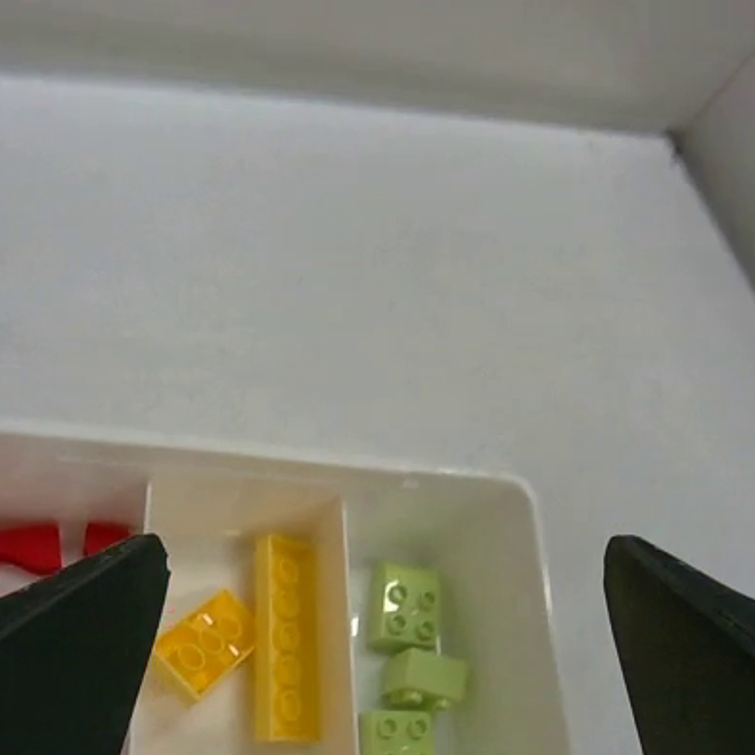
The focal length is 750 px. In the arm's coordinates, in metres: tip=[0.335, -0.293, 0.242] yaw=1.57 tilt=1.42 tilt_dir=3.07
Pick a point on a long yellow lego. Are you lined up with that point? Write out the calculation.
Long yellow lego: at (286, 579)
Going straight down, the gripper lands at: (215, 743)
Error right in the image ≈ 0.021 m
Error up in the image ≈ 0.074 m
Image right, in the arm's axes = (cos(yaw), sin(yaw)) = (cos(1.57), sin(1.57)) = (0.001, 1.000)
Image up, in the arm's axes = (-sin(yaw), cos(yaw)) = (-1.000, 0.001)
Move = error right × image right + error up × image up = 0.021 × (0.001, 1.000) + 0.074 × (-1.000, 0.001) = (-0.074, 0.021) m
New position = tip + move = (0.335, -0.293) + (-0.074, 0.021) = (0.261, -0.272) m
Length of the move = √((-0.074)² + 0.021²) = 0.077 m
Lined up (within 0.02 m)? 0.077 ≥ 0.02, so no
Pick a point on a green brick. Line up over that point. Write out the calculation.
Green brick: at (422, 679)
Going straight down, the gripper lands at: (215, 743)
Error right in the image ≈ 0.093 m
Error up in the image ≈ 0.032 m
Image right, in the arm's axes = (cos(yaw), sin(yaw)) = (cos(1.57), sin(1.57)) = (0.001, 1.000)
Image up, in the arm's axes = (-sin(yaw), cos(yaw)) = (-1.000, 0.001)
Move = error right × image right + error up × image up = 0.093 × (0.001, 1.000) + 0.032 × (-1.000, 0.001) = (-0.032, 0.093) m
New position = tip + move = (0.335, -0.293) + (-0.032, 0.093) = (0.303, -0.200) m
Length of the move = √((-0.032)² + 0.093²) = 0.098 m
Lined up already (within 0.02 m)? 0.098 ≥ 0.02, so no
